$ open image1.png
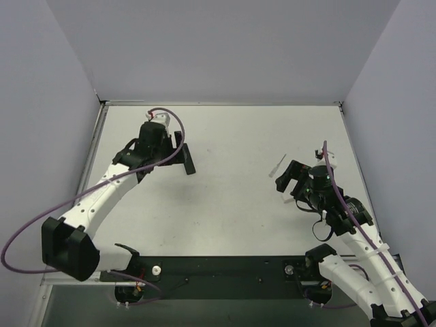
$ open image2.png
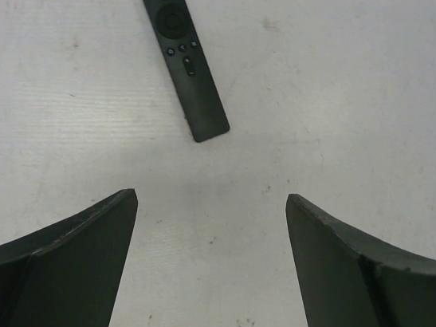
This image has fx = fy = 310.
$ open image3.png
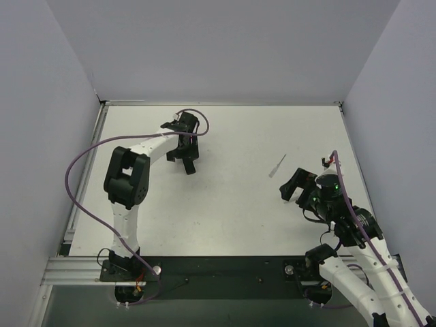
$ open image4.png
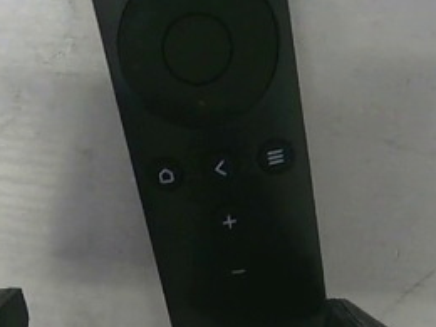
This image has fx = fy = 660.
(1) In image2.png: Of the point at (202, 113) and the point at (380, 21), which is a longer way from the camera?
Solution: the point at (380, 21)
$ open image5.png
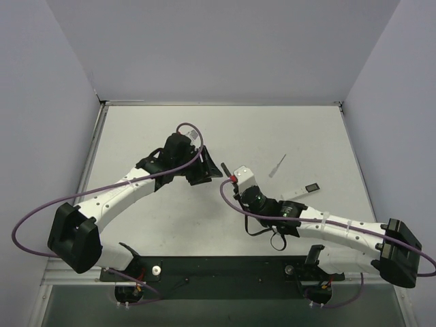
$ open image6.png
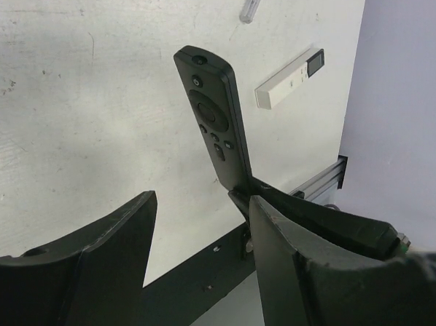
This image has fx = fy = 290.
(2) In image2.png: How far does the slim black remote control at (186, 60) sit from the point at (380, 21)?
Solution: about 23.6 centimetres
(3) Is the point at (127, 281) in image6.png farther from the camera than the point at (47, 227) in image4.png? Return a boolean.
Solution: false
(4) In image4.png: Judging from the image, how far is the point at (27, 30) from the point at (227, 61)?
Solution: about 4.6 centimetres
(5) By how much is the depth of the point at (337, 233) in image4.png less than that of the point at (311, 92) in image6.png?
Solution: 36.2 centimetres
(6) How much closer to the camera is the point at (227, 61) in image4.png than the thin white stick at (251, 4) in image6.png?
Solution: 20.5 centimetres
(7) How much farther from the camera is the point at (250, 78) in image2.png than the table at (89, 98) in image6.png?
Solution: 7.8 centimetres
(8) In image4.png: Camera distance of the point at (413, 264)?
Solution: about 16.4 centimetres
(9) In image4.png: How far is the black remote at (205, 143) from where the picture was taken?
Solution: about 14.2 centimetres
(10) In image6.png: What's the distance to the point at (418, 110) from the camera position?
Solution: about 59.3 centimetres
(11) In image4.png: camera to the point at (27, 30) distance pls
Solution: about 14.8 centimetres
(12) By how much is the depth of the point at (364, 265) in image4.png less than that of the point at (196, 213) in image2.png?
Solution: 16.0 centimetres
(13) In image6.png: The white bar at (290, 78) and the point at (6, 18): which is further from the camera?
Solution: the white bar at (290, 78)
